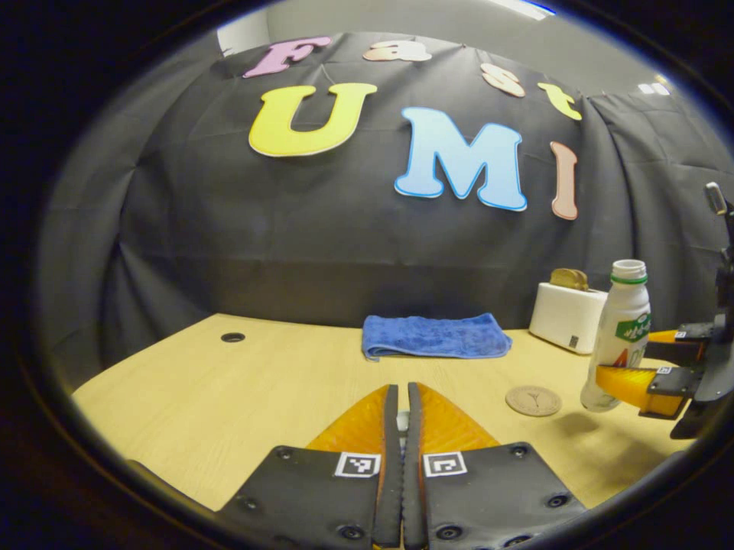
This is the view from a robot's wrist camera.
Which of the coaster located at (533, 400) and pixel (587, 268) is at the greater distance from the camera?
Pixel (587, 268) sits farther back.
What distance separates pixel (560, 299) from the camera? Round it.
It's 47 centimeters away.
